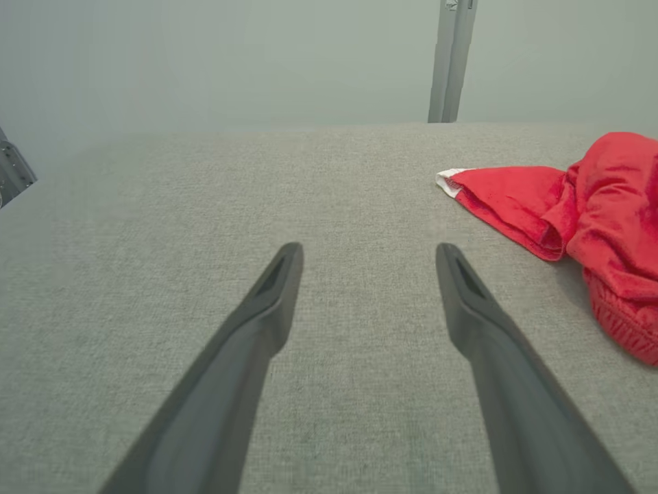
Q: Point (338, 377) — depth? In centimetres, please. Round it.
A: 17
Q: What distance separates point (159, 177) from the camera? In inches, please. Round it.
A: 13
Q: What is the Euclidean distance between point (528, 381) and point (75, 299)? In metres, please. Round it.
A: 0.26
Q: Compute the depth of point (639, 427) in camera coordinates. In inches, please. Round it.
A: 6
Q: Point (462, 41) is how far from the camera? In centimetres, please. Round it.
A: 57
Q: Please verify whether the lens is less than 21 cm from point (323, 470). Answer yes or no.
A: Yes
